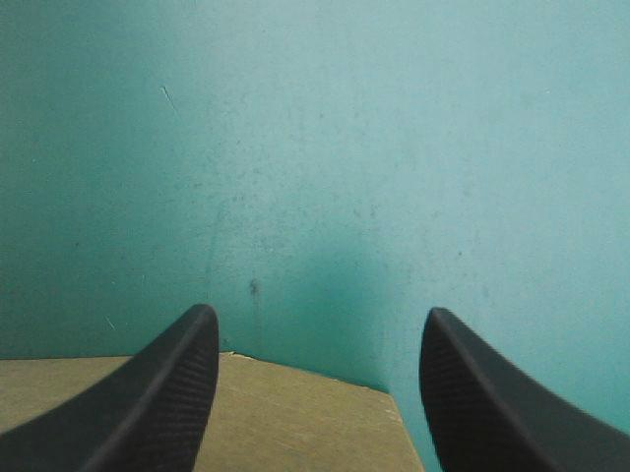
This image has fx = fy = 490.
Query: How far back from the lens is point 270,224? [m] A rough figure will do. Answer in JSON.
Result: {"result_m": 0.32}
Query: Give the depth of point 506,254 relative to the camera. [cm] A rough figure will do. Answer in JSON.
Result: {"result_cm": 31}
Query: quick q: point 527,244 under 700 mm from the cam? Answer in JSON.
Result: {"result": true}
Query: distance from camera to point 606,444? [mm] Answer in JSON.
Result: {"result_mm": 66}
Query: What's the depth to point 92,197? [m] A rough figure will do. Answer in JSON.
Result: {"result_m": 0.32}
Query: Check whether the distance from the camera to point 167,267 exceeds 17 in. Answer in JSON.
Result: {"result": false}
